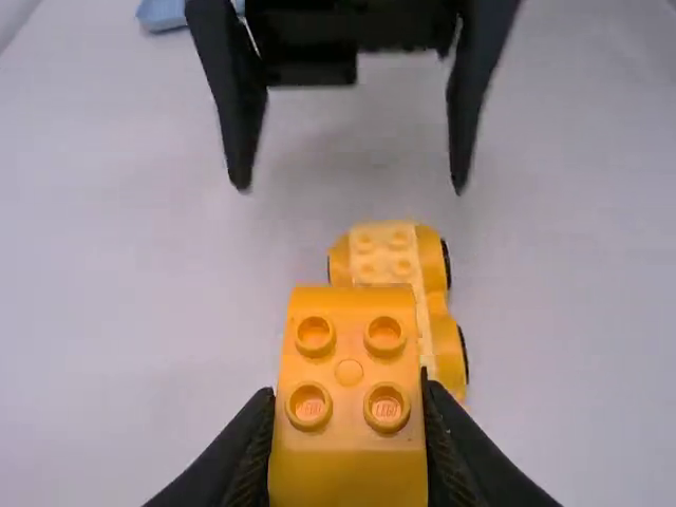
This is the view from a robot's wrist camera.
<question>Tell me the distance between the camera and the spot at (547,52). [centimetres] No need to be exact.</question>
<answer>Roughly 31cm from the viewpoint.</answer>
<question>Tell me the distance between the camera and the studded block seen at (349,396). [centimetres] No need to be exact.</question>
<answer>Roughly 9cm from the viewpoint.</answer>
<question>Tell me the distance between the camera and the car seen at (435,312). [centimetres] No need to be exact.</question>
<answer>Roughly 18cm from the viewpoint.</answer>
<question>Tell me the distance between the camera and the spot at (318,97). [centimetres] No need to be exact.</question>
<answer>Roughly 33cm from the viewpoint.</answer>
<question>Tell me the distance between the camera and the spot at (180,167). [centimetres] No need to be exact.</question>
<answer>Roughly 31cm from the viewpoint.</answer>
<question>Tell me the distance between the camera and the spot at (164,23). [centimetres] No need to be exact.</question>
<answer>Roughly 44cm from the viewpoint.</answer>
<question>Which would the camera see as farther away: the spot at (42,386) or the spot at (323,16)?</question>
<answer>The spot at (42,386) is the farther one.</answer>
<question>Let me know the depth of the spot at (317,491). [centimetres] No need to be exact.</question>
<answer>Its depth is about 8cm.</answer>
